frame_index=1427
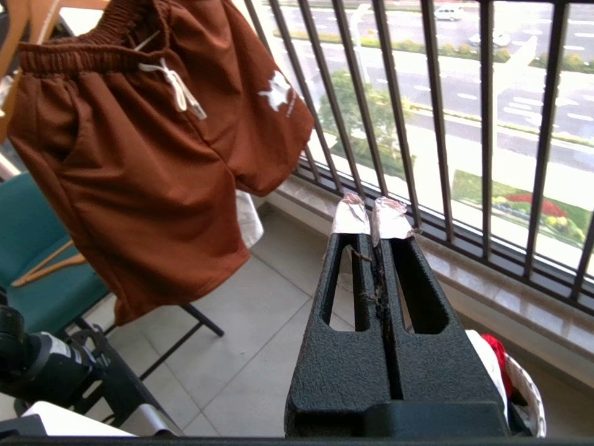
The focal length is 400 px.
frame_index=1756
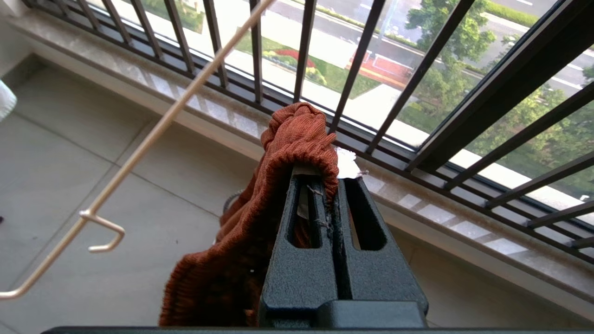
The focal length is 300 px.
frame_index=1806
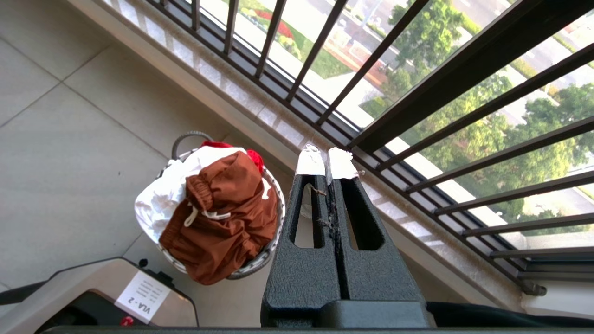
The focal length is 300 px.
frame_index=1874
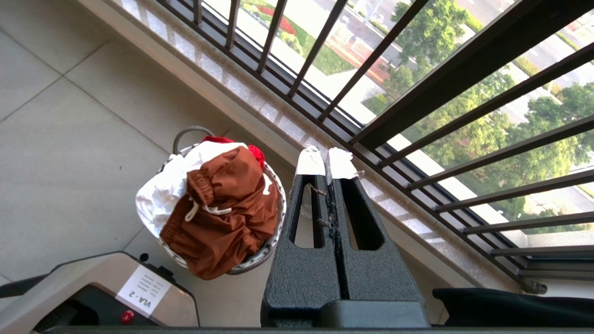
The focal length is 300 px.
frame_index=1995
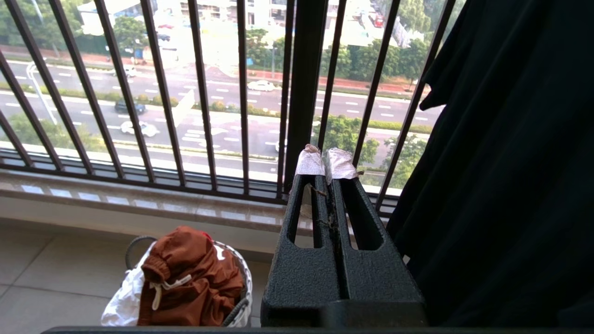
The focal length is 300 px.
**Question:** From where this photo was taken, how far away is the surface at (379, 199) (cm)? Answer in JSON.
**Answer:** {"value_cm": 127.2}

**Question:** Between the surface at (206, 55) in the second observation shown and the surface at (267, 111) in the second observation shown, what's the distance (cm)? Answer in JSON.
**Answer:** {"value_cm": 30.0}

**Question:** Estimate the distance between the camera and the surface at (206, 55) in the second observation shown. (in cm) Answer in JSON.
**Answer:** {"value_cm": 105.2}

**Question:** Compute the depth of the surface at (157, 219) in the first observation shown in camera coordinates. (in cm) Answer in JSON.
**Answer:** {"value_cm": 54.9}

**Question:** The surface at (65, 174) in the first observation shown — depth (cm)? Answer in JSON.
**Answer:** {"value_cm": 48.0}

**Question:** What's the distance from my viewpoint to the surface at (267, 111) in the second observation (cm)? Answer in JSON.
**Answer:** {"value_cm": 103.1}

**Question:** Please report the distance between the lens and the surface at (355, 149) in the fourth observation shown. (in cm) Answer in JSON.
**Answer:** {"value_cm": 104.7}

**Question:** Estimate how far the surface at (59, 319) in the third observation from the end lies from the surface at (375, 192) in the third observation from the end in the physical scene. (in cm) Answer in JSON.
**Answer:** {"value_cm": 101.0}

